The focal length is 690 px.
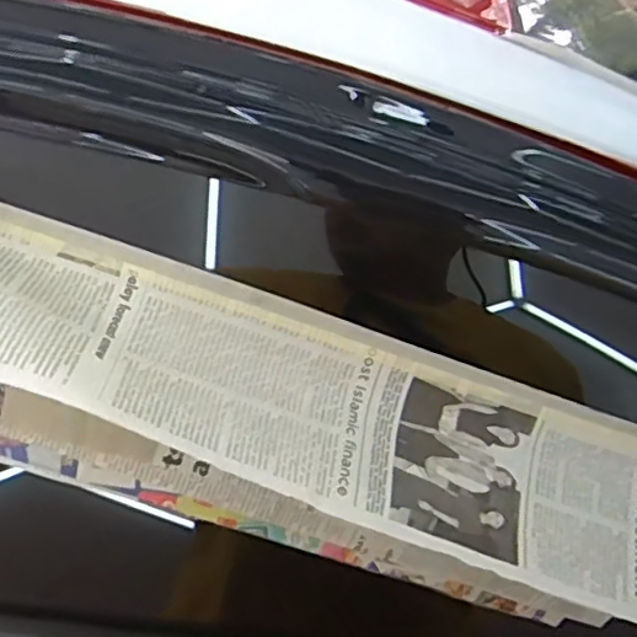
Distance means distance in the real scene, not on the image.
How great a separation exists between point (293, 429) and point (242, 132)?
194 millimetres

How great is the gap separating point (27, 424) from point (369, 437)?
0.231 metres

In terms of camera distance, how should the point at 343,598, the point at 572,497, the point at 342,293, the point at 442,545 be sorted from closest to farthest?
the point at 442,545
the point at 572,497
the point at 343,598
the point at 342,293

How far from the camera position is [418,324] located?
0.745 m

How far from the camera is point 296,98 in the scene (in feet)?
1.391

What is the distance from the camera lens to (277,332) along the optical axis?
0.447m

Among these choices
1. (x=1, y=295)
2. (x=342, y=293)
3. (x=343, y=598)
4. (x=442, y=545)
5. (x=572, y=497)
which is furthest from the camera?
(x=342, y=293)

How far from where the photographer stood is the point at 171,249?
1579mm

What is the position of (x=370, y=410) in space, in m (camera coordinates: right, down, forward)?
(0.034, 0.060, 0.452)

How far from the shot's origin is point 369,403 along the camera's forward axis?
17.86 inches

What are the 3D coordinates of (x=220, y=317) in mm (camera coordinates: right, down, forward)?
(-63, 0, 445)

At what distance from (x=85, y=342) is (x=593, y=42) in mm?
1350

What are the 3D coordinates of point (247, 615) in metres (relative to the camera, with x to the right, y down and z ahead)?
(-0.073, 0.303, 0.711)

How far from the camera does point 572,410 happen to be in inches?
18.57

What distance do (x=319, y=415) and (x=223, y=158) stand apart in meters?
0.183

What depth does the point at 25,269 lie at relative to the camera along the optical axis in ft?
1.360

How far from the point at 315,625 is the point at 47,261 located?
44.8 cm

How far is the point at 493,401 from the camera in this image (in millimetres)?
467

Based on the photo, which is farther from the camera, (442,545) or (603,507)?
(603,507)

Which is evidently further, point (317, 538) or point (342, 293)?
point (342, 293)

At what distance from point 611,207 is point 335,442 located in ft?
0.730

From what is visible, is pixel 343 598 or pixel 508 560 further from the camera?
pixel 343 598

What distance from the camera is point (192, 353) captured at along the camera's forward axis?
431 mm
